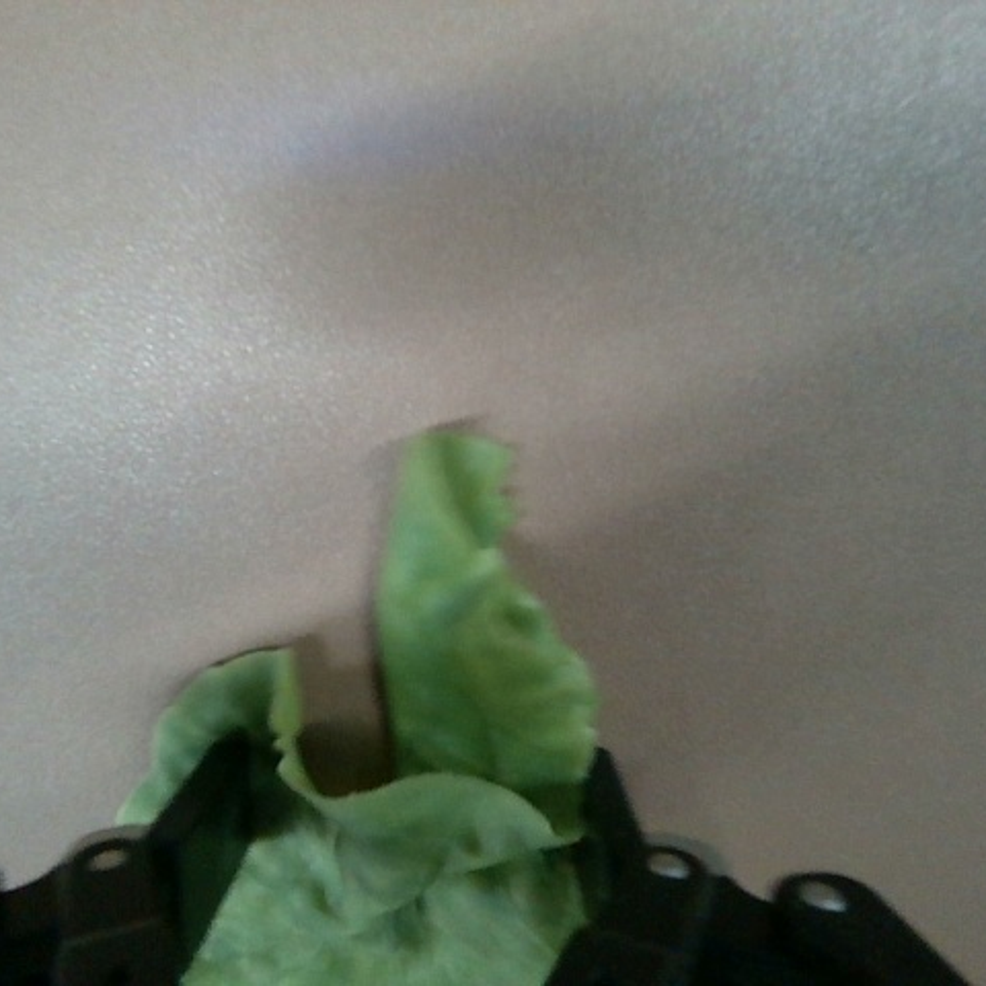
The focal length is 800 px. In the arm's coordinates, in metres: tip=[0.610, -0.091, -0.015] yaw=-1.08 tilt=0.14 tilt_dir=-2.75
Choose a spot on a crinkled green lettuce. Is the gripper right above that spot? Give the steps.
Crinkled green lettuce: at (434, 878)
Where the gripper would land: (410, 802)
Offset right in the picture ≈ 0.006 m
Offset up in the picture ≈ 0.003 m
Picture right, in the arm's axes = (cos(yaw), sin(yaw)) = (cos(-1.08), sin(-1.08)) = (0.471, -0.882)
Picture up, in the arm's axes = (-sin(yaw), cos(yaw)) = (0.882, 0.471)
Move = offset right · picture right + offset up · picture up = 0.006 · (0.471, -0.882) + 0.003 · (0.882, 0.471) = (0.005, -0.004) m
Target = tip + move = (0.610, -0.091) + (0.005, -0.004) = (0.615, -0.095) m
Length of the move = √(0.005² + (-0.004)²) = 0.006 m
Lined up (within 0.02 m)? 0.006 < 0.02, so yes
